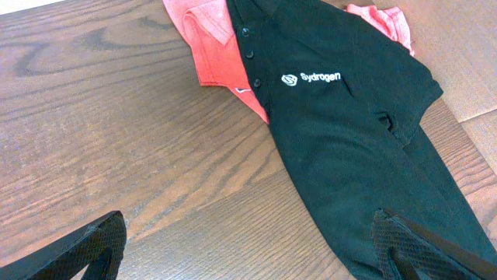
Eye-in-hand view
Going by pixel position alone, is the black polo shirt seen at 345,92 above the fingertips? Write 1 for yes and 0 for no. 1
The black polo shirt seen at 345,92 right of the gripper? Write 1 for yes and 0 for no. 1
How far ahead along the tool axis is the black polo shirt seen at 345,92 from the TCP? 0.280 metres
